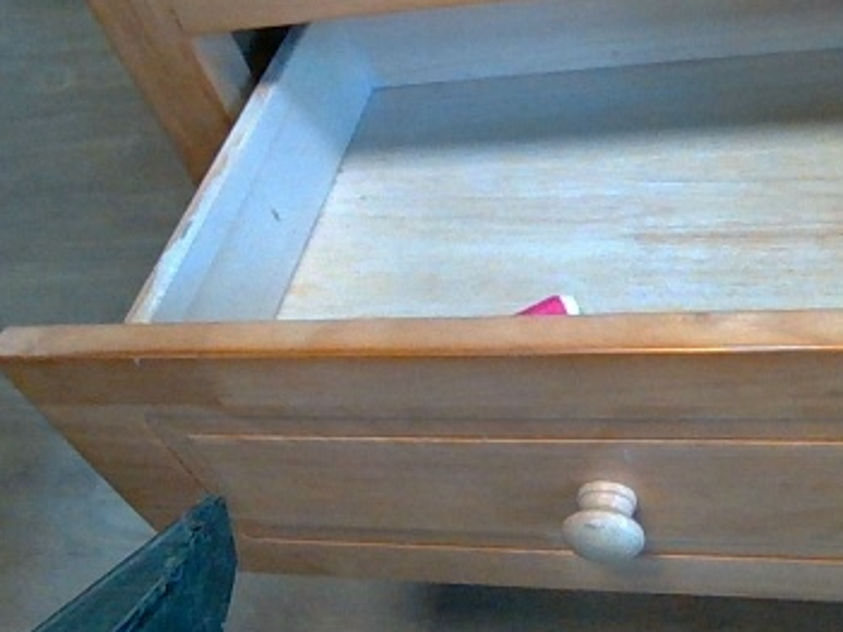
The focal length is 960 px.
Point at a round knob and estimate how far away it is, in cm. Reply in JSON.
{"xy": [606, 534], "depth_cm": 28.5}
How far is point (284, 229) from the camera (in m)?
0.440
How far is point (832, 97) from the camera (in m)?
0.457
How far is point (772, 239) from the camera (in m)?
0.407
